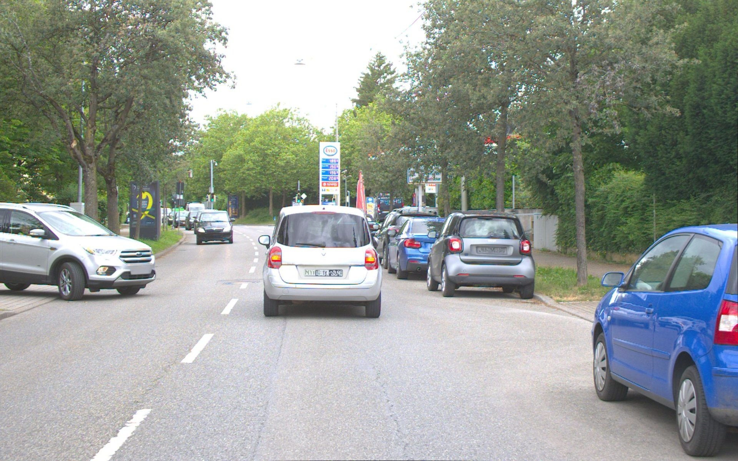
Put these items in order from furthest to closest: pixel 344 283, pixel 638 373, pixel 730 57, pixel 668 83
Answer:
pixel 668 83 > pixel 730 57 > pixel 344 283 > pixel 638 373

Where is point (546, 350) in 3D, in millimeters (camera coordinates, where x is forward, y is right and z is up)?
(14615, 1992, -1369)

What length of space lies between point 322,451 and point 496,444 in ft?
3.81

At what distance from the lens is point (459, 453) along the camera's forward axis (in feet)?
26.8

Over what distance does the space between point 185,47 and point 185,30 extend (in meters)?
0.54

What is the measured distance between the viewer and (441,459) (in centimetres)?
807

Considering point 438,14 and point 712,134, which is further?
point 438,14

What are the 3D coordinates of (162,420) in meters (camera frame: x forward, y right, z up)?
(9.50, -1.48, -1.40)

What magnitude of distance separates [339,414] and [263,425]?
2.30 ft

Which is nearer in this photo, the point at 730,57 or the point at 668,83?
the point at 730,57

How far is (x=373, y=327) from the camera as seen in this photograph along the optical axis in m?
16.8

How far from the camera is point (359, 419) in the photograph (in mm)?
9384

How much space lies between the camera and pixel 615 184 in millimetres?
34695

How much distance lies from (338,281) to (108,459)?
9.54m

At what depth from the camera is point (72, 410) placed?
1004cm

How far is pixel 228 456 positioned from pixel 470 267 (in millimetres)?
15453

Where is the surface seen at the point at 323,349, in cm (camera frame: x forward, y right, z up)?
(1401, -46, -131)

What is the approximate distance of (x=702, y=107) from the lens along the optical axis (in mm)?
26360

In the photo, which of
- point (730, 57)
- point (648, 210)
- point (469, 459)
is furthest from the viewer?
point (648, 210)

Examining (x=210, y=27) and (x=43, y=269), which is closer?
(x=43, y=269)

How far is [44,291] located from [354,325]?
385 inches

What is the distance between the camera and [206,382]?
37.4ft

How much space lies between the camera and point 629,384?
33.9 feet
